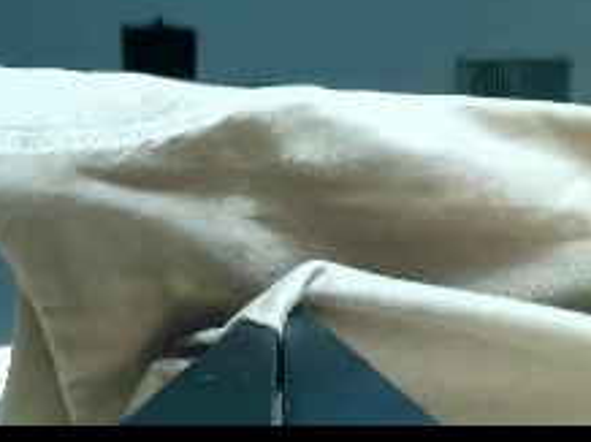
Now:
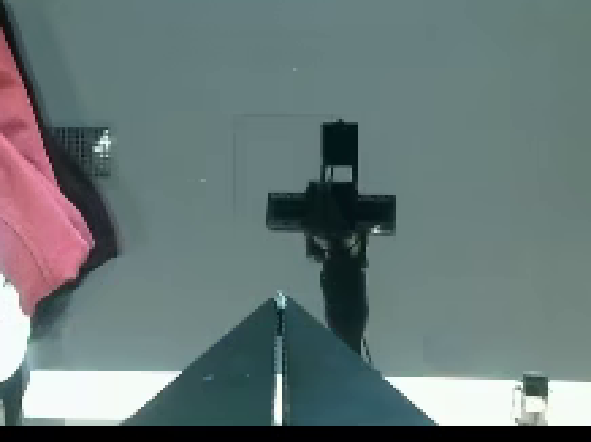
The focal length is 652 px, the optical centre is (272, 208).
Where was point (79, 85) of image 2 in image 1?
out of view
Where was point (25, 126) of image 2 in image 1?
out of view
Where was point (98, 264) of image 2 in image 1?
out of view
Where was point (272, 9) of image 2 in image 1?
out of view
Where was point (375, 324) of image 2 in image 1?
out of view
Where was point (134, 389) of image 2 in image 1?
out of view
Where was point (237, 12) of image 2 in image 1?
out of view
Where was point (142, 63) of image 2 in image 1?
out of view
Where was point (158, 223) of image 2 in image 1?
out of view
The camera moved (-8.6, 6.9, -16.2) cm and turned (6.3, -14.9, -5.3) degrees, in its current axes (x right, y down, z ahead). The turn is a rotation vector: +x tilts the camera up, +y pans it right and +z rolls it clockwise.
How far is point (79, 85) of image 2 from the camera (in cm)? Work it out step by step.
Same point in image 1: out of view, so can't triangulate
Estimated depth: about 41.2 cm
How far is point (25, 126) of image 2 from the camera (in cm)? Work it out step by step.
Same point in image 1: out of view, so can't triangulate
Estimated depth: about 39.5 cm
